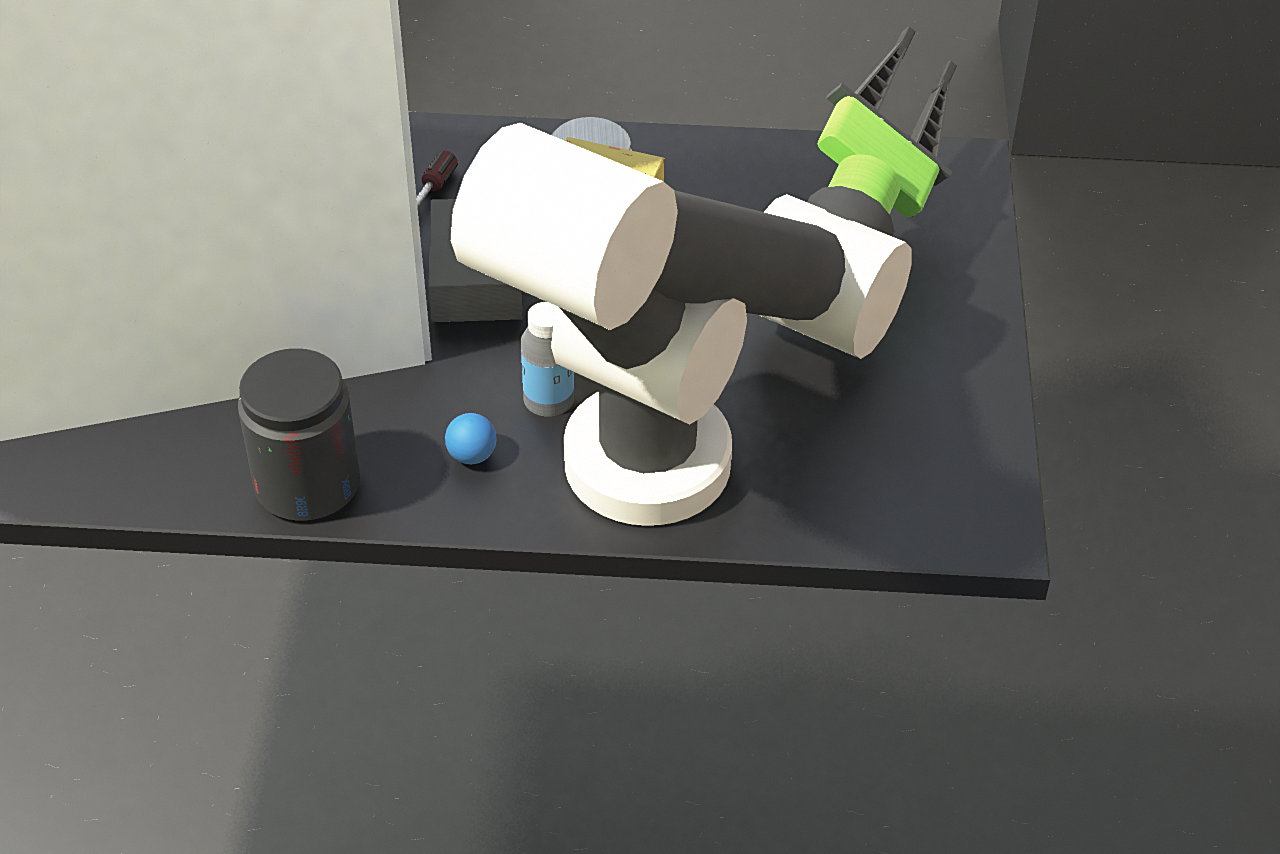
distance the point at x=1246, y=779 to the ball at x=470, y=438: 1.30m.
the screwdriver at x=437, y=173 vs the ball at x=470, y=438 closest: The ball.
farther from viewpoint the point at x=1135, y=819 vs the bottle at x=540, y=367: The point at x=1135, y=819.
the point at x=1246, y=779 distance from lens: 2.52m.
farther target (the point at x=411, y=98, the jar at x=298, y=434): The point at x=411, y=98.
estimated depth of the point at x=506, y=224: 1.35m.
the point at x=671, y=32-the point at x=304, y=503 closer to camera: The point at x=304, y=503.
